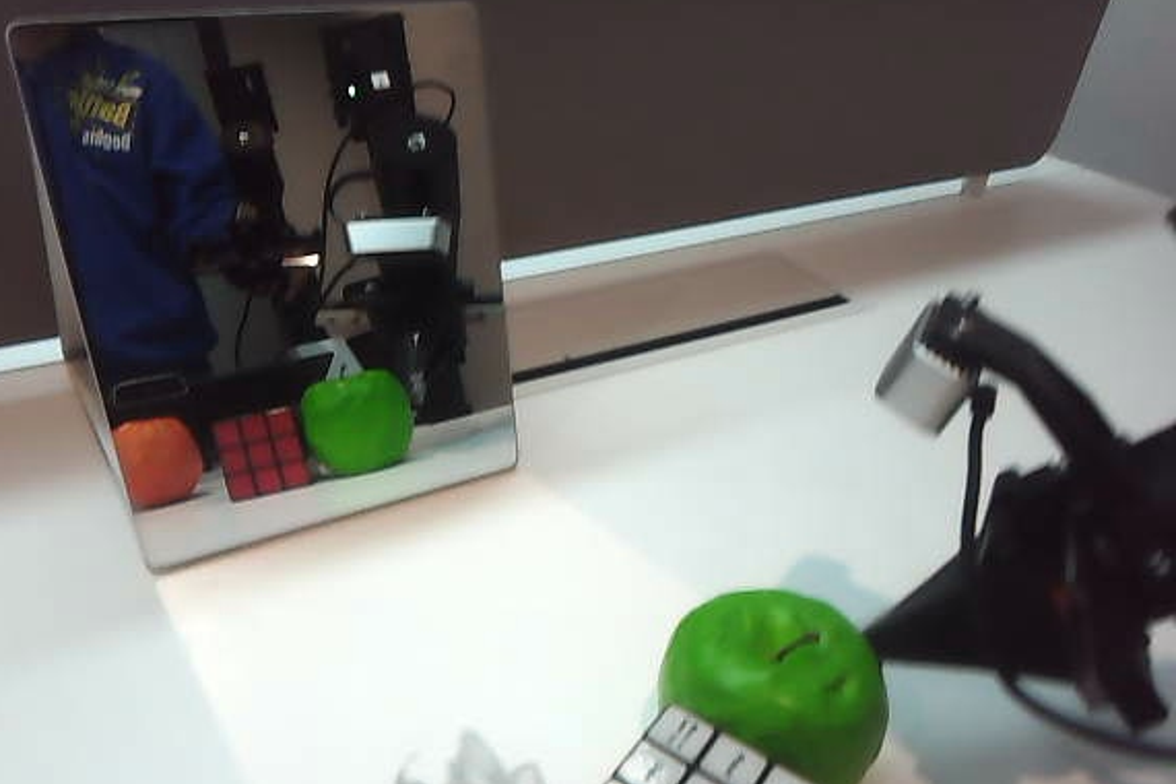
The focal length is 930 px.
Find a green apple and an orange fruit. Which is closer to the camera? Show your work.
Green apple: pixel (766, 663), depth ≈ 31.5 cm
Orange fruit: pixel (159, 456), depth ≈ 42.0 cm
Compare the depths: 31.5 < 42.0
Answer: green apple
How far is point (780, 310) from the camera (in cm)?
70.2
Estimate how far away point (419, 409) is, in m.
0.479
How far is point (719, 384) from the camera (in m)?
0.605
